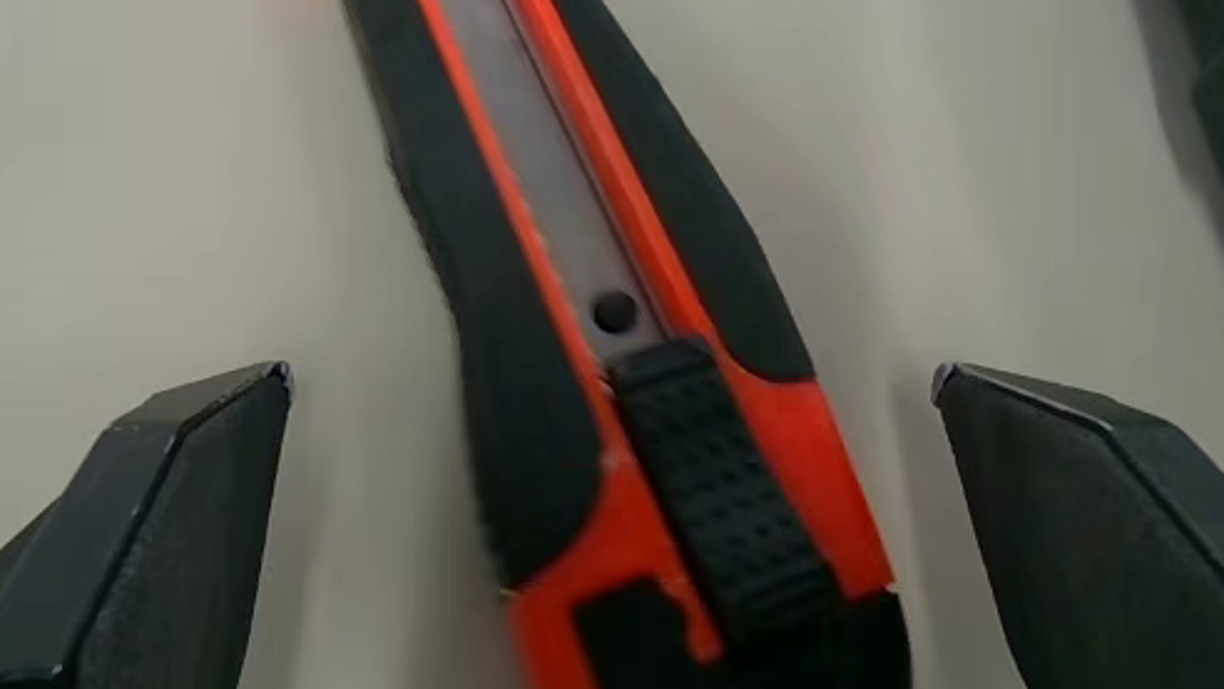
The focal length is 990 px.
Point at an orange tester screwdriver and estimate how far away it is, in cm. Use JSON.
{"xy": [680, 528], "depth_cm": 9.4}
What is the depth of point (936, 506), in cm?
11.4
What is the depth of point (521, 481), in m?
0.096
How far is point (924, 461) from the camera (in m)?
0.116
